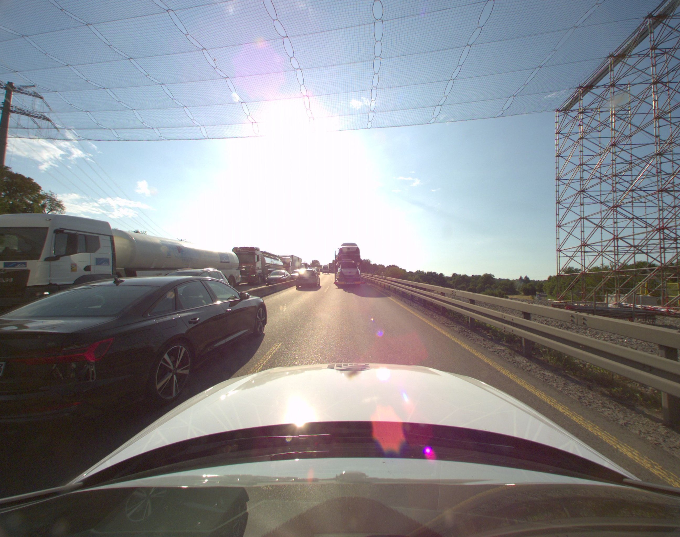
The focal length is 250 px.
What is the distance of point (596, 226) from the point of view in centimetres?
2060

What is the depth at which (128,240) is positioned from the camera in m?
10.4

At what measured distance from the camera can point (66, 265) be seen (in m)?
7.71

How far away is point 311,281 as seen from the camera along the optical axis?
1992cm

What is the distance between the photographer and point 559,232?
20947 mm

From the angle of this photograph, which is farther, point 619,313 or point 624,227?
point 624,227

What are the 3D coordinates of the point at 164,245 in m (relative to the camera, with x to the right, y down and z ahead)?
(-8.77, -1.02, 12.37)

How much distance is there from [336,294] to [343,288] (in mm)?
5229

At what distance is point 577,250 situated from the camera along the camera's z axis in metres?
20.7

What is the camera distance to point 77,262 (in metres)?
8.04

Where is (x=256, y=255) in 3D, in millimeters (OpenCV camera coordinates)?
(-8546, -1126, 24718)

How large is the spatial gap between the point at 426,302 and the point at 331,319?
5.13 m

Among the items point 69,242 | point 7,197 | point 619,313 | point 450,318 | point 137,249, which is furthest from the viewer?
point 7,197

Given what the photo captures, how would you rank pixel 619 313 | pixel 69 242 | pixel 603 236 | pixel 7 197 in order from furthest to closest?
pixel 7 197 > pixel 603 236 > pixel 619 313 > pixel 69 242

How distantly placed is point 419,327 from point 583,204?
20.6 m

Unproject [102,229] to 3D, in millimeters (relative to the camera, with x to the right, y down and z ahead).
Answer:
(-8546, -1323, 8971)

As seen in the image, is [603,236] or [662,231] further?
[603,236]

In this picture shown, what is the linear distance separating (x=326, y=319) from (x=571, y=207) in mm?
22539

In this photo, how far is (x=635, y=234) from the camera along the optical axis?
48.2 ft

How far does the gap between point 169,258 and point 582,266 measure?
2632 centimetres

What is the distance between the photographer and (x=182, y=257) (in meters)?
13.5

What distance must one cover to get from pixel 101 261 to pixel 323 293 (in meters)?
10.3

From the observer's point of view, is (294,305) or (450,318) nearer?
(450,318)
